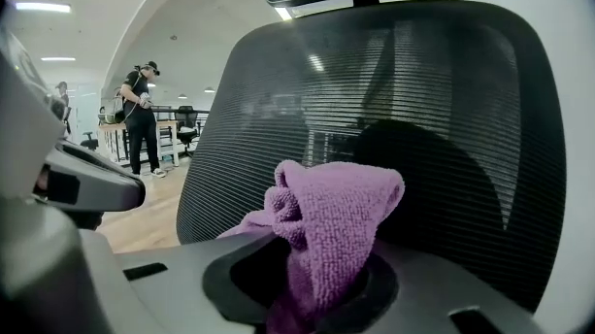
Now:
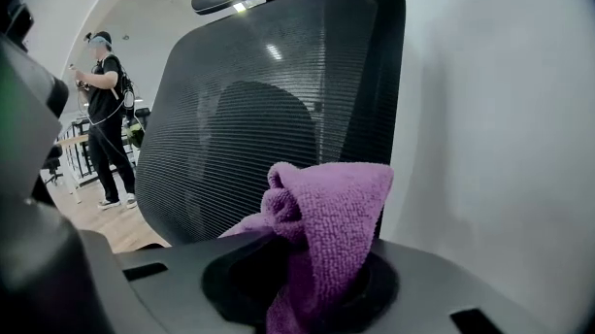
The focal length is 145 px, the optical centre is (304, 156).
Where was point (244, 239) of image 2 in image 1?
on the gripper
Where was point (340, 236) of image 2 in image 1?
on the gripper
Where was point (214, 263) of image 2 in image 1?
on the gripper
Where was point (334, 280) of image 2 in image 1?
on the gripper
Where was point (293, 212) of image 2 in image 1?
on the gripper
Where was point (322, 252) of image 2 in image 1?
on the gripper
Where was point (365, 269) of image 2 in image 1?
on the gripper
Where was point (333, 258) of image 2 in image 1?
on the gripper
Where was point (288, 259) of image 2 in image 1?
on the gripper
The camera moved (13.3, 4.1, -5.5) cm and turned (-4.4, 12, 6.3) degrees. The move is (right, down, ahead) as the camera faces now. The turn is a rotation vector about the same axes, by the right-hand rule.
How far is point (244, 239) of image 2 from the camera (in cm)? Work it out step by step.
Match in image 1: it moves with the camera, so can't triangulate
Estimated depth ≈ 6.8 cm
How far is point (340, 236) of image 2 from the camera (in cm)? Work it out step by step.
Match in image 1: it moves with the camera, so can't triangulate
Estimated depth ≈ 6.0 cm
